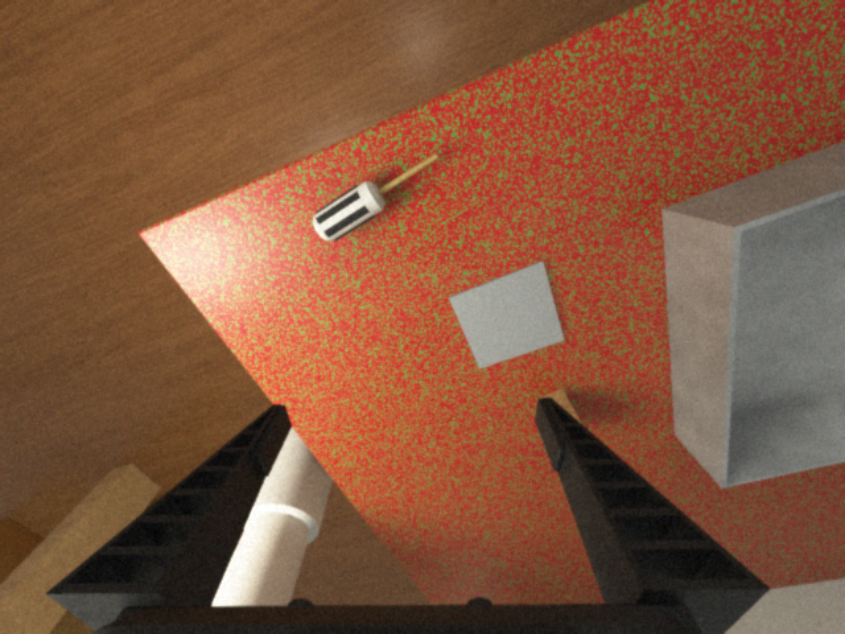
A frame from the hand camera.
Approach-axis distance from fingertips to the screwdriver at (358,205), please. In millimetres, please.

about 118 mm

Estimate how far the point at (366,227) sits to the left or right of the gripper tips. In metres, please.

0.038 m left

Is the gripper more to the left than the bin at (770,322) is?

yes

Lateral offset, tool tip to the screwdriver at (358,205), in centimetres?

3.8 cm left

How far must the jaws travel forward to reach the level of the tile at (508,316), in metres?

about 0.137 m

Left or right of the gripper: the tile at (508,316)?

right

